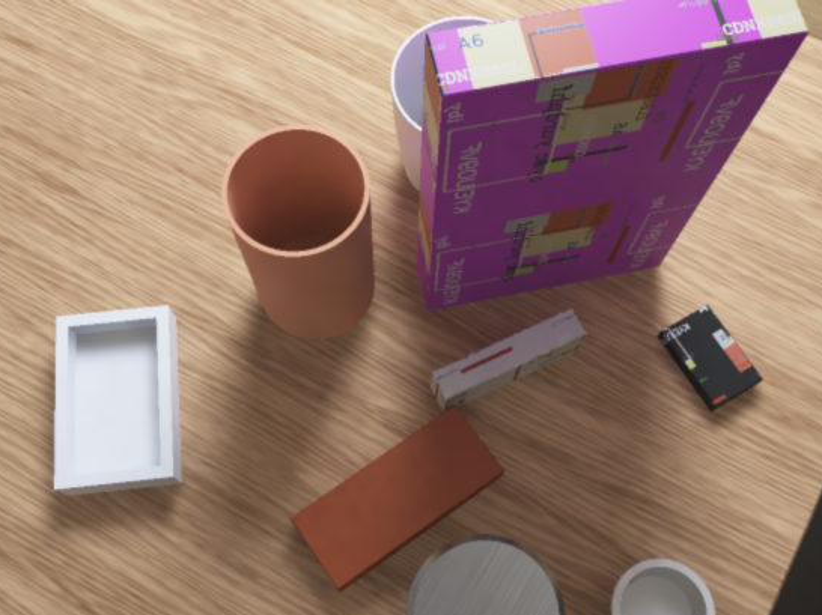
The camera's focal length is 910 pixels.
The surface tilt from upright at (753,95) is 0 deg.
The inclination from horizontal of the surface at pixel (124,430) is 0 deg.
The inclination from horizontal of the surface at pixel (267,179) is 90 deg.
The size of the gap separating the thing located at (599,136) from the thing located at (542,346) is 2.7 cm.
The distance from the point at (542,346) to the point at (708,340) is 10.8 cm.
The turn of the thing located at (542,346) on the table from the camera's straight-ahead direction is 63 deg.
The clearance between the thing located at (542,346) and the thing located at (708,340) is 5.1 cm.
